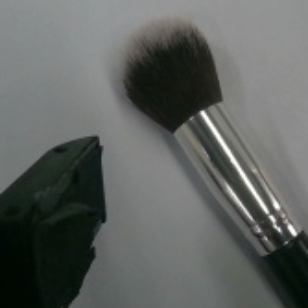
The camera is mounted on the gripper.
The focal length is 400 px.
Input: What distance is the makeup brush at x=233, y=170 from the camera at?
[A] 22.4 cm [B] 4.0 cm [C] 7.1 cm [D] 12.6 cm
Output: [D] 12.6 cm
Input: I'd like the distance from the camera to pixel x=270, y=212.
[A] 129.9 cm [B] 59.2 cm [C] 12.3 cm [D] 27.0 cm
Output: [C] 12.3 cm
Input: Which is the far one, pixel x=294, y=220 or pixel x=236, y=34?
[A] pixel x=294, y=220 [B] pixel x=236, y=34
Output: [B] pixel x=236, y=34
